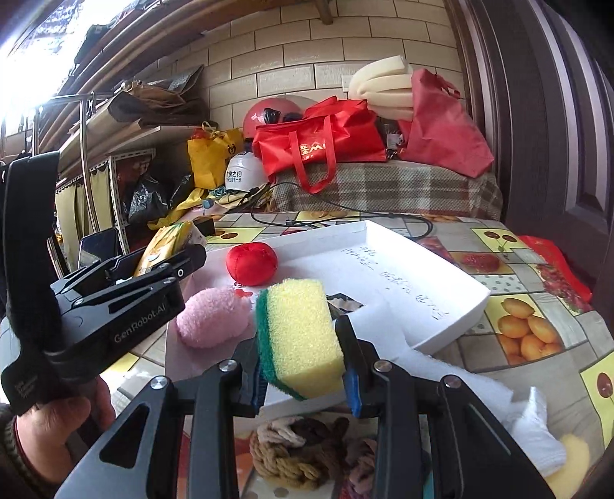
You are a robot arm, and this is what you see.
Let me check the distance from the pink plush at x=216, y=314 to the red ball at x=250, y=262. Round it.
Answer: 10 cm
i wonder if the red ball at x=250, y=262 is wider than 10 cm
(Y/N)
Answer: N
